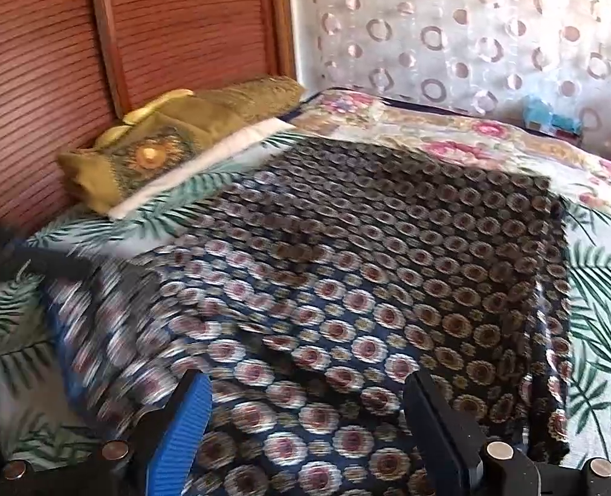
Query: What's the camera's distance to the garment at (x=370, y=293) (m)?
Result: Approx. 0.257 metres.
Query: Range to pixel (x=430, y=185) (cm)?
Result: Approx. 34.5 centimetres.
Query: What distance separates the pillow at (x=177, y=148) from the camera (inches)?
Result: Approx. 16.6 inches.
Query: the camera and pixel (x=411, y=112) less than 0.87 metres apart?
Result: Nope.
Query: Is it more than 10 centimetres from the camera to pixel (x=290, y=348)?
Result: Yep.
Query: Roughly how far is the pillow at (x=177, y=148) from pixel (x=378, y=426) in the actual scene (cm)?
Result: Approx. 37.8 centimetres.
